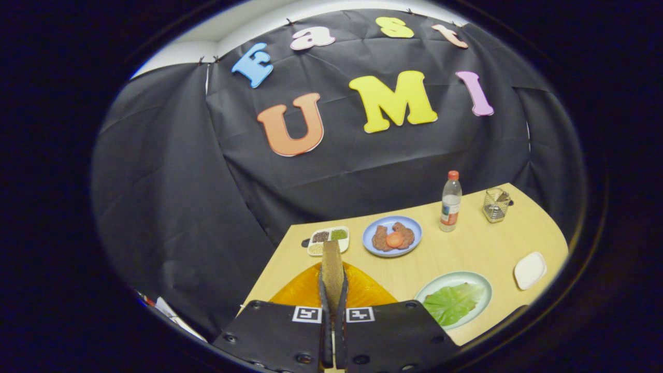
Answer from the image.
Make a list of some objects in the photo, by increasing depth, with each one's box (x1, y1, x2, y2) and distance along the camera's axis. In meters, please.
plastic bottle: [439, 170, 462, 232], 0.420 m
tomato slice: [386, 231, 404, 248], 0.516 m
brown meat patty: [392, 222, 414, 250], 0.526 m
brown meat patty: [372, 225, 392, 251], 0.546 m
white divided sauce dish: [307, 226, 349, 256], 0.588 m
yellow letter M: [349, 70, 438, 133], 0.588 m
blue plate: [363, 216, 423, 257], 0.631 m
orange letter U: [257, 93, 324, 157], 0.714 m

